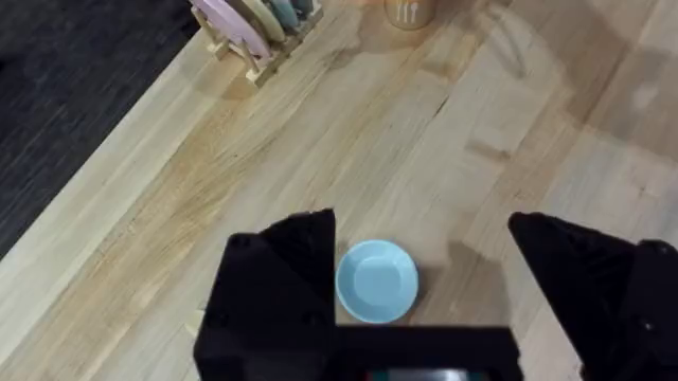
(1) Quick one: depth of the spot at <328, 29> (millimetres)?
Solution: 472 millimetres
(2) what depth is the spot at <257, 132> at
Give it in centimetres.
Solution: 44.3 centimetres
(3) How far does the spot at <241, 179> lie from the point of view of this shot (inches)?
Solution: 16.9 inches
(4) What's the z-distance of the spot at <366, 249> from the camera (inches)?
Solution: 15.0 inches
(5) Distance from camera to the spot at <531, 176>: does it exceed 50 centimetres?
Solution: No
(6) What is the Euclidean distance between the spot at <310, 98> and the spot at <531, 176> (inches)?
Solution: 9.9 inches
